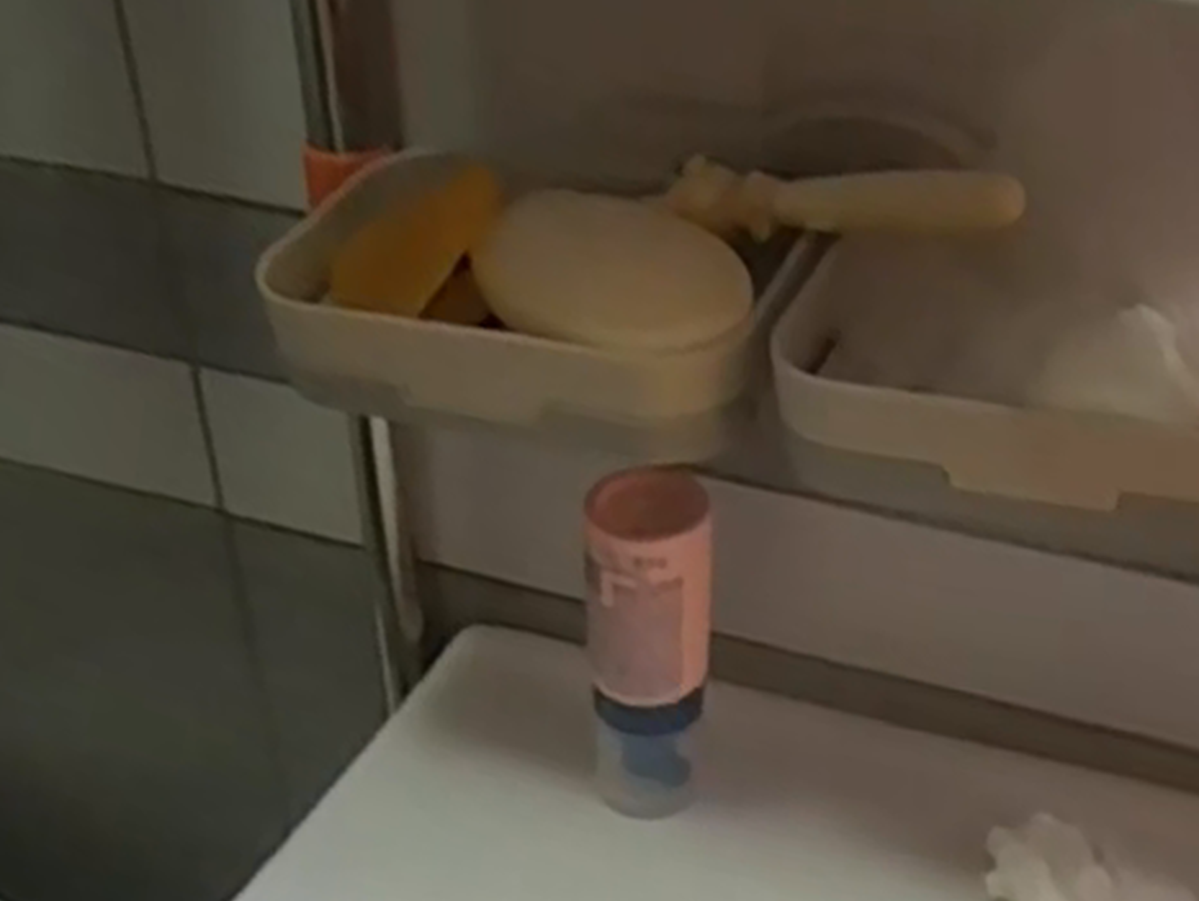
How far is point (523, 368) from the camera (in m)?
0.38
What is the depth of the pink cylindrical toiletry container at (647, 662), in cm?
47.3
